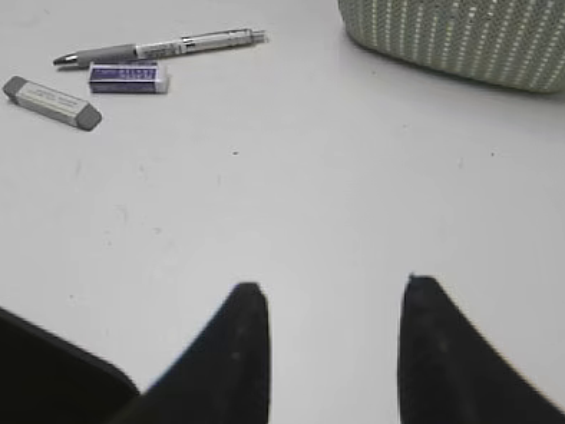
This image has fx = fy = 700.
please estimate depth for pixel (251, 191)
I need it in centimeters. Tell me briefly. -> In this image, the depth of pixel (251, 191) is roughly 42.9 cm.
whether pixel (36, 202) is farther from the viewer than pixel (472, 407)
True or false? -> true
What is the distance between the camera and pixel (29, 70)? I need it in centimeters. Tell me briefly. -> The distance between the lens and pixel (29, 70) is 49.4 cm.
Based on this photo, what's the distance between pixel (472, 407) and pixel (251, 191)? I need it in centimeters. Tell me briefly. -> Measured point to point, pixel (472, 407) and pixel (251, 191) are 35.4 cm apart.
